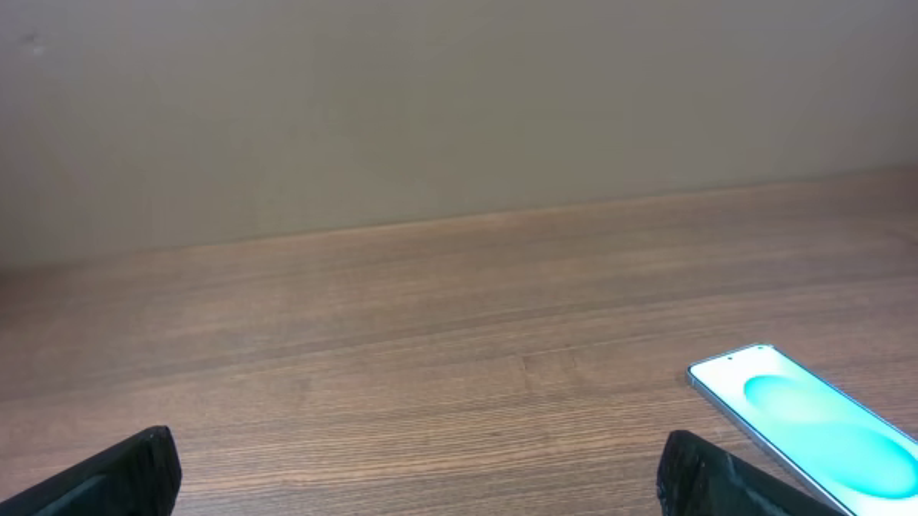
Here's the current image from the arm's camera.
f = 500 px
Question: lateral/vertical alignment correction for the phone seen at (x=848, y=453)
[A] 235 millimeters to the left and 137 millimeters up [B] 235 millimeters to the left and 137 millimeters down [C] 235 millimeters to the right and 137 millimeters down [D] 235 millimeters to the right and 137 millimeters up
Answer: C

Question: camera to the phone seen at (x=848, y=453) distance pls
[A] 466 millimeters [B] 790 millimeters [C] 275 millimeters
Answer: C

